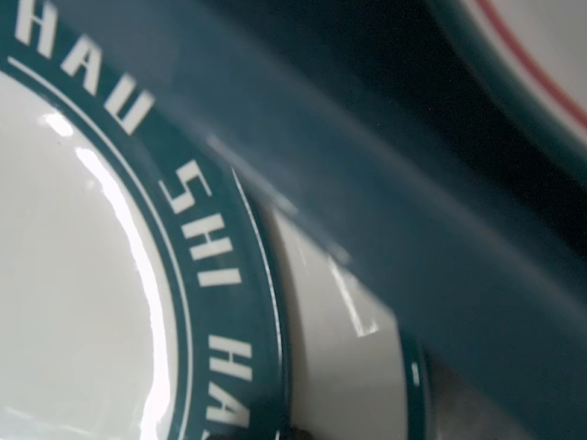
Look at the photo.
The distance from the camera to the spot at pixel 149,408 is 98 mm.
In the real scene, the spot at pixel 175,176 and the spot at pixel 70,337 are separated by 48 mm, point to point.
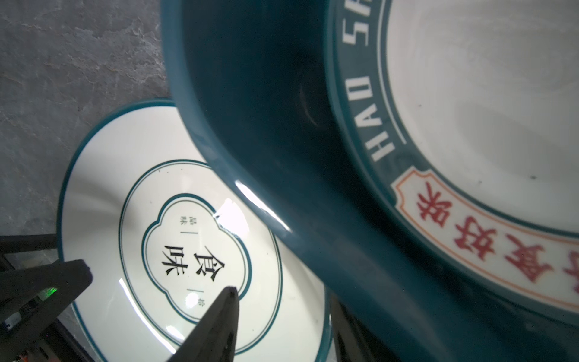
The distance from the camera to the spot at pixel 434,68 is 87 mm.
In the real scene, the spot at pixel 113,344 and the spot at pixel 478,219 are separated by 252 mm, point to point.
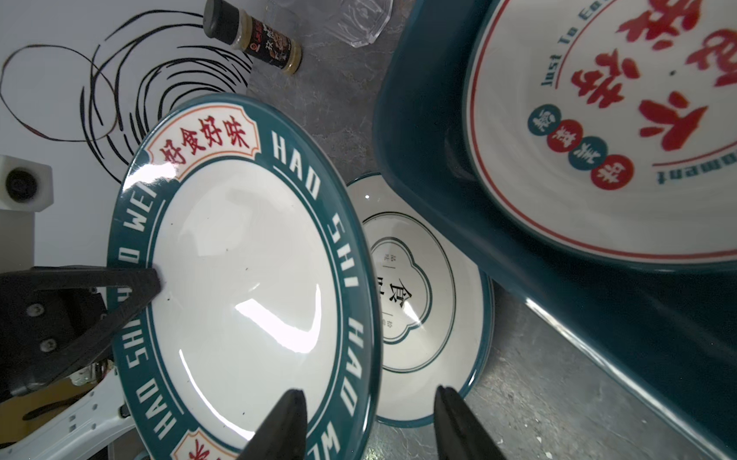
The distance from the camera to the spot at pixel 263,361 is 156 mm.
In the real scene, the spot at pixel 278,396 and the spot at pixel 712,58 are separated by 258 mm, point to point.
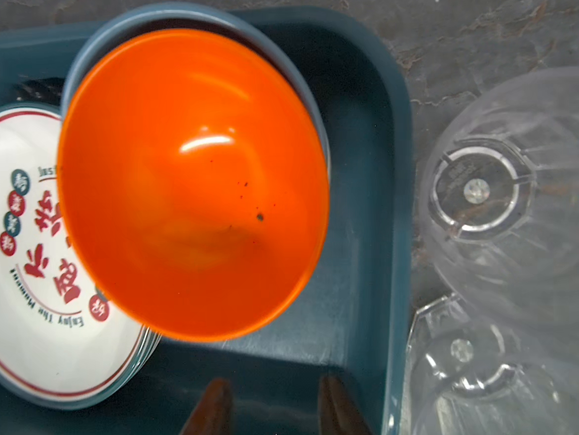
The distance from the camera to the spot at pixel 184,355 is 256 mm.
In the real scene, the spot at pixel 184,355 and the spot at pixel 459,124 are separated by 242 mm, point to point.
